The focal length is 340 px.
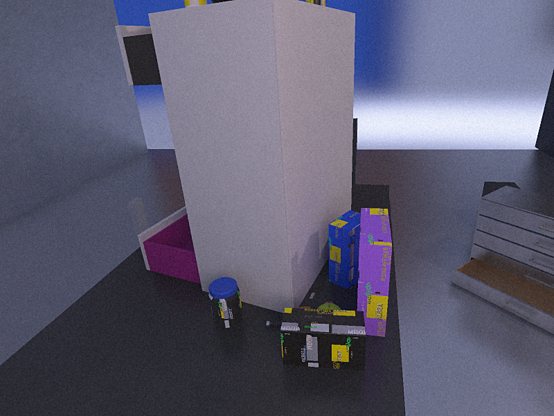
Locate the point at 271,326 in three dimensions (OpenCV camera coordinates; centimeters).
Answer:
(-1.1, 26.1, 76.0)

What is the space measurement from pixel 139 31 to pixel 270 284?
0.615 metres

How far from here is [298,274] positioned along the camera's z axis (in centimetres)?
77.9

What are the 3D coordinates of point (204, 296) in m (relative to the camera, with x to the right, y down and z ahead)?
(-0.183, 0.223, 0.870)

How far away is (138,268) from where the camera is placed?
1.009m

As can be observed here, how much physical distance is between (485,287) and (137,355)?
1994mm

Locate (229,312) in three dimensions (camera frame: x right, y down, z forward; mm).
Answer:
(-102, 224, 741)

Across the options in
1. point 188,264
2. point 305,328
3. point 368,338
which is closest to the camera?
point 305,328

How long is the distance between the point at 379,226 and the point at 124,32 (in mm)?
648

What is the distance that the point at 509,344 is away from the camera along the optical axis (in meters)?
1.735

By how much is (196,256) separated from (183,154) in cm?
26.2

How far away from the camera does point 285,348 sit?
64.4 cm

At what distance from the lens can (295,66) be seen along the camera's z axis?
24.79 inches

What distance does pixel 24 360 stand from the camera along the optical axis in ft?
2.356

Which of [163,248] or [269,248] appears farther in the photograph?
[163,248]

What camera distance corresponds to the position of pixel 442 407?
57.56 inches

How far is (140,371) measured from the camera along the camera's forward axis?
67.3 cm

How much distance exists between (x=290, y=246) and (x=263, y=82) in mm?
324

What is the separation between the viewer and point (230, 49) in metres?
0.591

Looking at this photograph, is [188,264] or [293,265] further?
[188,264]

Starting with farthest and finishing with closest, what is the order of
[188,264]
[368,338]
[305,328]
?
[188,264], [368,338], [305,328]

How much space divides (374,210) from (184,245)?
24.30 inches
